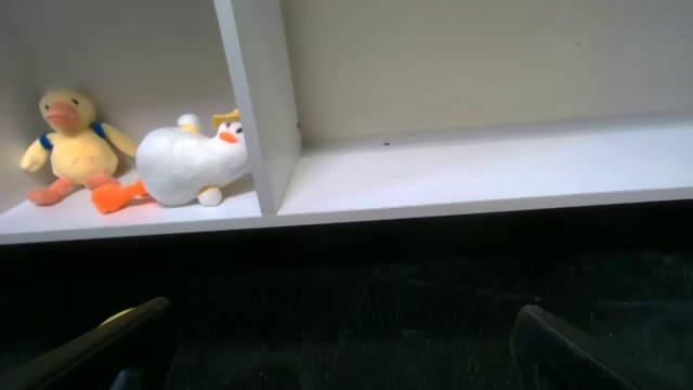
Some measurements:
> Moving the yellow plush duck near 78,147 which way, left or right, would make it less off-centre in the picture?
right
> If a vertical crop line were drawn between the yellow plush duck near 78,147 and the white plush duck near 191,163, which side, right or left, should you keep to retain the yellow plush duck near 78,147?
left
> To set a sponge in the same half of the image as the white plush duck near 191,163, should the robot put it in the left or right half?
left
